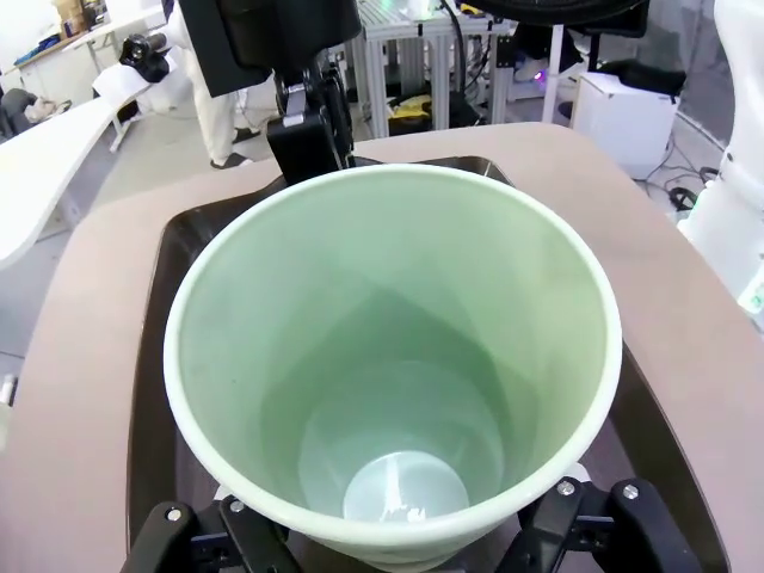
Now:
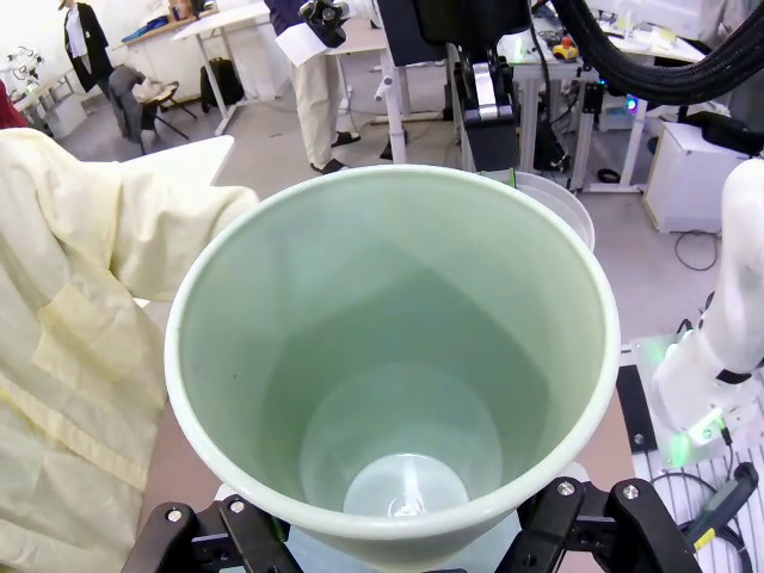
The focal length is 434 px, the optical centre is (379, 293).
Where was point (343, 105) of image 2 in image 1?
[240, 105]
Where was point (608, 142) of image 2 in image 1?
[518, 111]
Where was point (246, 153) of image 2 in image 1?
[145, 163]
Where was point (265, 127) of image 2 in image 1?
[161, 136]
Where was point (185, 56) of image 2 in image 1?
[77, 71]
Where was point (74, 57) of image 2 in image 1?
out of view
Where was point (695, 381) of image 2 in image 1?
[738, 227]
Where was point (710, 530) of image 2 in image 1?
out of view
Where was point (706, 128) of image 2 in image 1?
[622, 74]
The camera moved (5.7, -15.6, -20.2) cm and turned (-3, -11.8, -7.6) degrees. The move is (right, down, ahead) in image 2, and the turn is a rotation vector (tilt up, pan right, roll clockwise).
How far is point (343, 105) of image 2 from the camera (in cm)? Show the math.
Same point in image 1: (240, 105)
Lens distortion: too large to triangulate
Depth: about 285.5 cm
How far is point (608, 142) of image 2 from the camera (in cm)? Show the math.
Same point in image 1: (518, 111)
Lens distortion: too large to triangulate
Depth: about 234.0 cm
